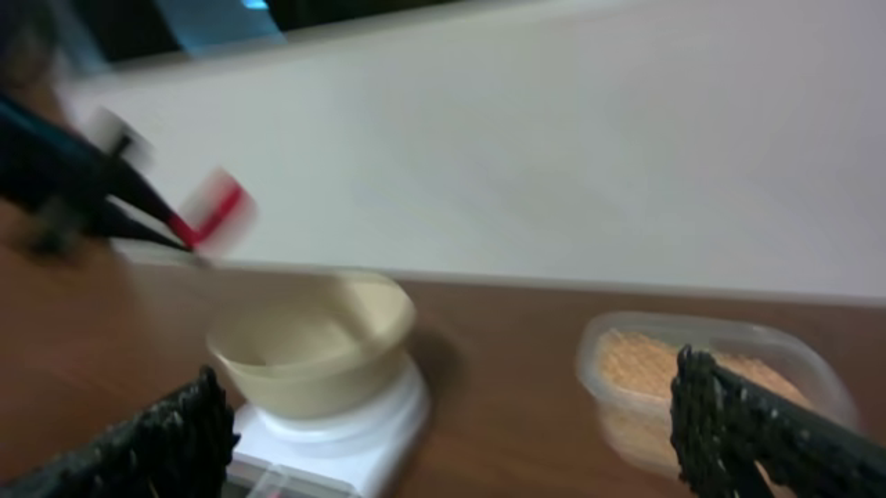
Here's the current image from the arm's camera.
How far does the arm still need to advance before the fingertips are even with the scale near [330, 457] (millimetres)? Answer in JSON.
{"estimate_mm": 172}
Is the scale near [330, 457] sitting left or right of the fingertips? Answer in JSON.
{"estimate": "left"}
